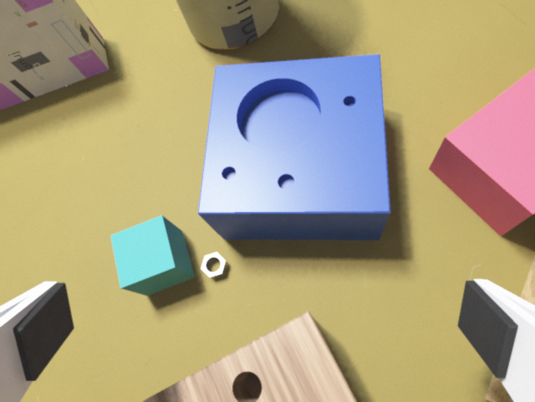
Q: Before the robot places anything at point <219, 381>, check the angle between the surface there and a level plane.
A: around 0°
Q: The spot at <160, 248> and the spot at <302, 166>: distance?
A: around 6.5 cm
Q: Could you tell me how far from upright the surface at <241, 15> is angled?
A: around 0°
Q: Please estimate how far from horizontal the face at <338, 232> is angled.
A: around 90°
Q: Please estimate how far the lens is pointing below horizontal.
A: around 67°
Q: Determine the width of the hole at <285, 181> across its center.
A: around 0.6 cm
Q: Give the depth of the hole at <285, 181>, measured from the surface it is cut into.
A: around 0.4 cm
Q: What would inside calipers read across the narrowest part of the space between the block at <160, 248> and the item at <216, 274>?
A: around 0.5 cm
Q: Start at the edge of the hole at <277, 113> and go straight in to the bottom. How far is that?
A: around 0.8 cm
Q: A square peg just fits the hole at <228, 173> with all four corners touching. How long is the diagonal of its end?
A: around 0.6 cm
